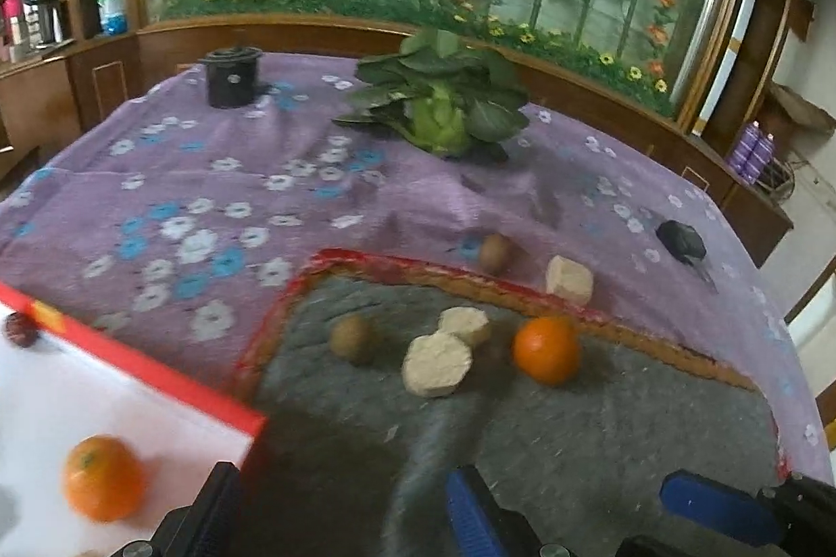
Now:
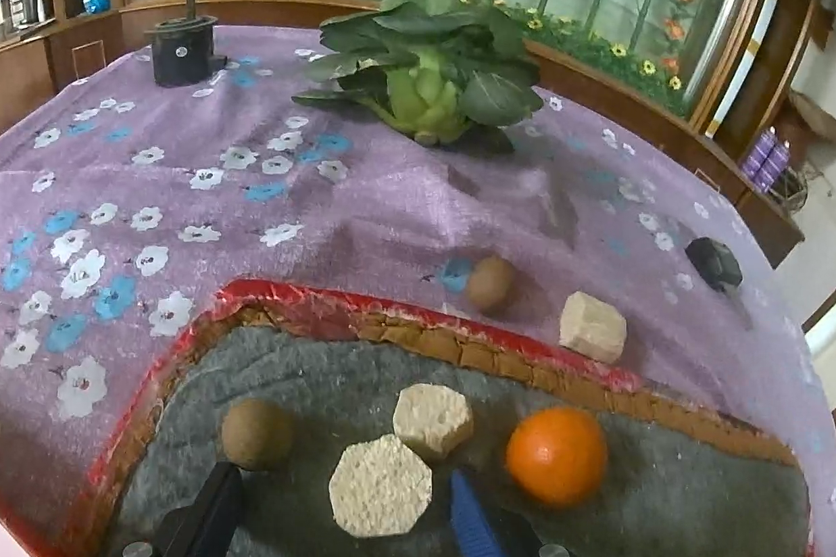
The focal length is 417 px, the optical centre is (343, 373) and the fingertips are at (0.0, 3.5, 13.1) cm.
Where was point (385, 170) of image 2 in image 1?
[413, 177]
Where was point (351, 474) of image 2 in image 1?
[419, 353]
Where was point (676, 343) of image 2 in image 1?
[643, 297]
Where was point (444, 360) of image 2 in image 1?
[467, 297]
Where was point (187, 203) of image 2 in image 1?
[269, 199]
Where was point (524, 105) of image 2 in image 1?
[513, 125]
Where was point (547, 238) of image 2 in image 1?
[535, 222]
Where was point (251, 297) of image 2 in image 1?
[337, 258]
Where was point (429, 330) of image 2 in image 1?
[456, 279]
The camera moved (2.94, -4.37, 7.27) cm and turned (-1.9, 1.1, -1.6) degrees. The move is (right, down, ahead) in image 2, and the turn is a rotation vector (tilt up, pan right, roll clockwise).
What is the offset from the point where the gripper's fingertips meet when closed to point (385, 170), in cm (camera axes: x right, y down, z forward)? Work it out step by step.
Same point in image 1: (413, 177)
Lens distortion: too large to triangulate
Depth ≈ 21.9 cm
Right of the camera ≈ 2.4 cm
Down from the camera ≈ -11.7 cm
Offset = (right, down, depth) - fingertips = (2.4, -11.7, 21.9) - (0.0, 3.5, 13.1) = (2.4, -15.2, 8.8) cm
Between the fingers? no
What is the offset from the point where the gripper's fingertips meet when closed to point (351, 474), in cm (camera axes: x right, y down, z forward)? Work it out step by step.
Same point in image 1: (419, 353)
Lens distortion: small
Without the rotation = (419, 353) rotated by (1.9, -1.1, 1.6) degrees = (412, 341)
Parallax in y = 341 - 474 = -133 px
Pixels from centre = 341 - 373 = -32 px
Depth = (focal length * move down - pixels from centre * move ahead) / parallax = (417 * (-4.37) - (-32) * 7.27) / (-133) = (-1822.29 - (-232.64)) / (-133) = -1589.65 / (-133) = 12.0 cm
Right of the camera = (x - centre x) * depth / focal length = (351 - 343) * 12.0 / 417 = 0.2 cm
Down from the camera = (y - centre y) * depth / focal length = (474 - 373) * 12.0 / 417 = 2.9 cm
Offset = (right, down, depth) - fingertips = (0.2, 2.9, 12.0) - (0.0, 3.5, 13.1) = (0.2, -0.6, -1.1) cm
Between the fingers? yes
